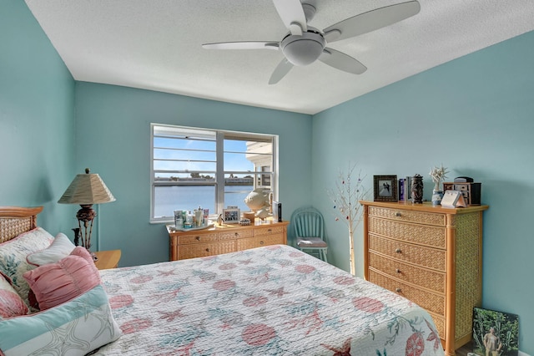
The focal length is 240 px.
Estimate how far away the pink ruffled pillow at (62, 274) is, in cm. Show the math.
Endpoints: (32, 293), (94, 262)
True size ≈ 31.6 cm
Size in the image = √((94 − 32)² + (293 − 262)²) = 69 px
Distance from the camera = focal length × true size / size in the image = 240 × 31.6 / 69 = 109.9 cm
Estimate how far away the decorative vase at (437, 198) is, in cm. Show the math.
Endpoints: (438, 189), (435, 205)
True size ≈ 14.7 cm
Size in the image = √((438 − 435)² + (205 − 189)²) = 16 px
Distance from the camera = focal length × true size / size in the image = 240 × 14.7 / 16 = 220.5 cm
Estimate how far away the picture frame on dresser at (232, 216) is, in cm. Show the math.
Endpoints: (222, 215), (240, 215)
True size ≈ 26.5 cm
Size in the image = 240 − 222 = 18 px
Distance from the camera = focal length × true size / size in the image = 240 × 26.5 / 18 = 353.3 cm
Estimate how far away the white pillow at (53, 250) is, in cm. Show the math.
Endpoints: (29, 264), (67, 236)
True size ≈ 24.2 cm
Size in the image = √((67 − 29)² + (264 − 236)²) = 47 px
Distance from the camera = focal length × true size / size in the image = 240 × 24.2 / 47 = 123.6 cm
